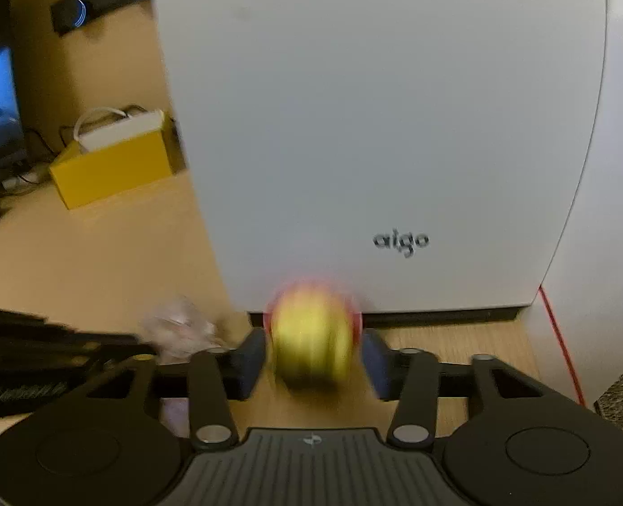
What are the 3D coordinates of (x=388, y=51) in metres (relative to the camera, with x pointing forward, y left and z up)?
(0.094, -0.025, 0.065)

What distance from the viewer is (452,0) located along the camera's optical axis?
79 millimetres

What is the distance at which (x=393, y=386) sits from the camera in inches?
3.68

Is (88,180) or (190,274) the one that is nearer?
(190,274)

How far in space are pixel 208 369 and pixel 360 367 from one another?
131 millimetres

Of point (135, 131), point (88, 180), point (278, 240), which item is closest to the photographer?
point (278, 240)

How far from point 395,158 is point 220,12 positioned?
3.18 inches

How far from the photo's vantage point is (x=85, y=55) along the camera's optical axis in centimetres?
46.4

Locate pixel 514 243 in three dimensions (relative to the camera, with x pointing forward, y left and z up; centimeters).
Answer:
(13.4, -9.1, 0.5)

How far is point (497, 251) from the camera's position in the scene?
5.40 inches

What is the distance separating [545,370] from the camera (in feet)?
0.563

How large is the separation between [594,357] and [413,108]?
6.68 inches

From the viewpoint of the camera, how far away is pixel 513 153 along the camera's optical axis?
109 mm

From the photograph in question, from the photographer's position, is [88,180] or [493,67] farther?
[88,180]

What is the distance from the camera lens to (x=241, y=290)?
166 mm

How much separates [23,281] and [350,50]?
42.2cm

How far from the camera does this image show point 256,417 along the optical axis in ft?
0.576

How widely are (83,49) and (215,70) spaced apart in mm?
636

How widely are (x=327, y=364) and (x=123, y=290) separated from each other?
23.0cm

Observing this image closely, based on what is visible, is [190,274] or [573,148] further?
[190,274]

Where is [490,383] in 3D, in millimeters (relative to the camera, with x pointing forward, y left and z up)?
(70, -44, -32)

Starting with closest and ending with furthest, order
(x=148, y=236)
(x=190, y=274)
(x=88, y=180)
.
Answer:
(x=190, y=274)
(x=148, y=236)
(x=88, y=180)

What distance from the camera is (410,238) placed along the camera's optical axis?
0.452 ft
